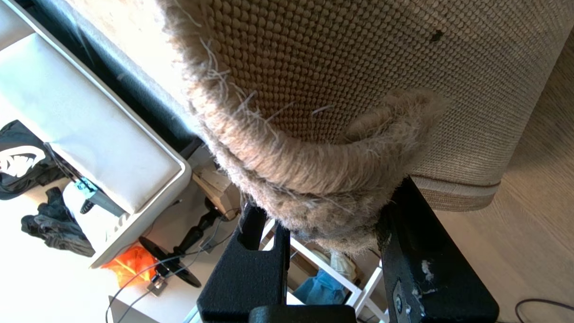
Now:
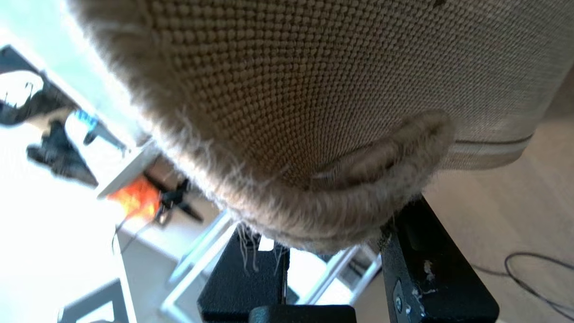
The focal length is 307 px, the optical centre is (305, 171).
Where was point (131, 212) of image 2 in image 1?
[126, 283]
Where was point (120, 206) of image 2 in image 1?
[114, 275]
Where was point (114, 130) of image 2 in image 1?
[112, 198]
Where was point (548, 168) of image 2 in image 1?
[538, 211]
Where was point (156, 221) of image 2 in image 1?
[152, 291]
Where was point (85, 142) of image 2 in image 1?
[82, 211]
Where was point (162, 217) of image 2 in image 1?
[158, 284]
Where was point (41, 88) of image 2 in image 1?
[42, 159]
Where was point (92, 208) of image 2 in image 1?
[85, 277]
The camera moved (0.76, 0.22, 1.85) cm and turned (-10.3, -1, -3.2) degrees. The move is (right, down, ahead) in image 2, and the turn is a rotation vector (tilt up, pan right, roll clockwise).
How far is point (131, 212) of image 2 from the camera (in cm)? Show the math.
Match in image 1: (126, 283)
Lens distortion: small
Without the rotation = (126, 283) rotated by (10.3, 1, 3.2) degrees = (137, 214)
Parallax in x = 137 - 131 = 6 px, too small to triangulate
Estimated depth ≈ 147.1 cm
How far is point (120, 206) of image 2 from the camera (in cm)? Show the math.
Match in image 1: (114, 275)
Lens distortion: small
Without the rotation = (114, 275) rotated by (10.3, 1, 3.2) degrees = (125, 206)
Parallax in x = 125 - 120 = 5 px, too small to triangulate
Estimated depth ≈ 144.7 cm
